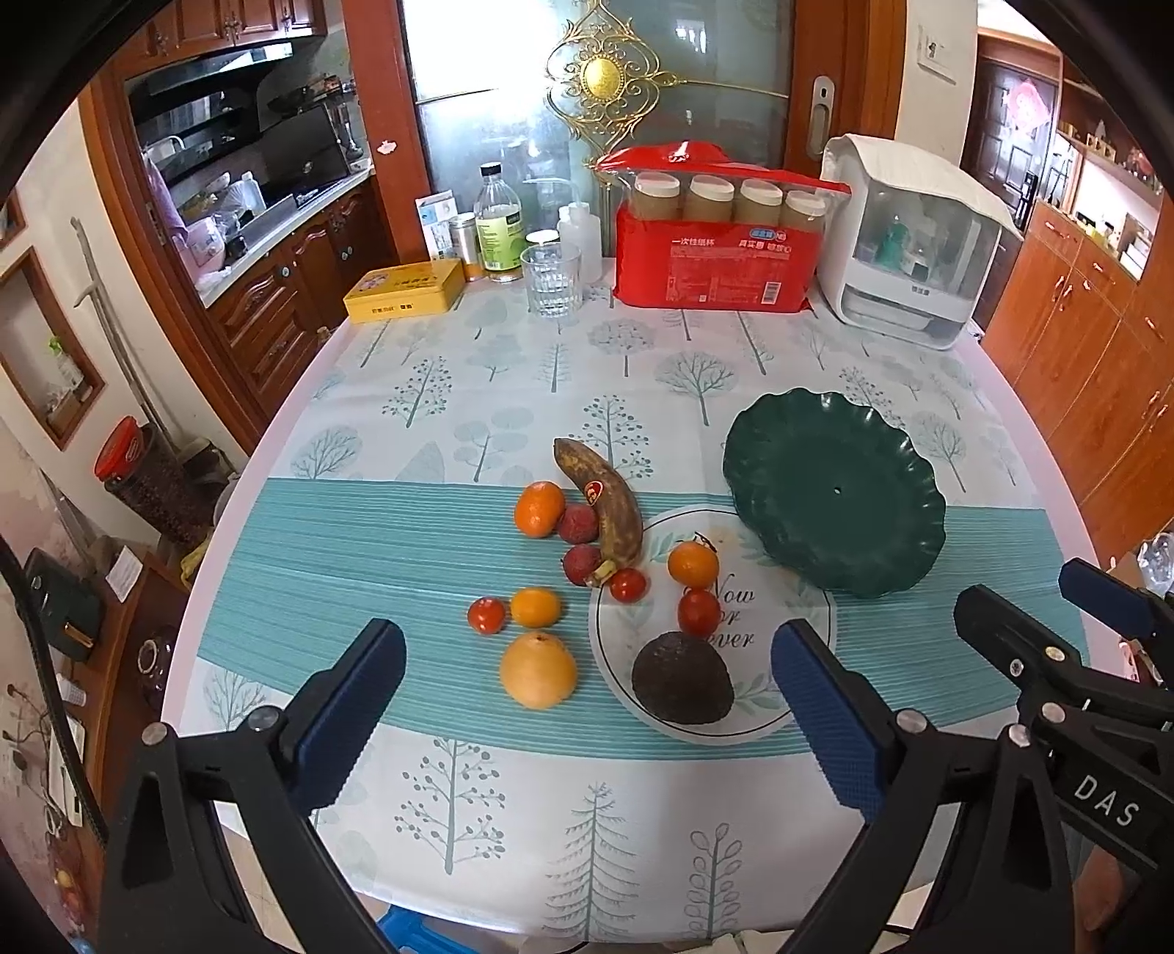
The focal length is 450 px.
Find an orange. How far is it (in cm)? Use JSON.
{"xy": [540, 505], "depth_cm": 36.1}
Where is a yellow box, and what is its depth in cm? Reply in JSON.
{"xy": [417, 289], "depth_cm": 58.9}
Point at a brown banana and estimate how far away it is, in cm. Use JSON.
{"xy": [621, 525], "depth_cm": 34.7}
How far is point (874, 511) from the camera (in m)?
0.373
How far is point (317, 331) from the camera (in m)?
1.484
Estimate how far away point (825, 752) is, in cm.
7.7
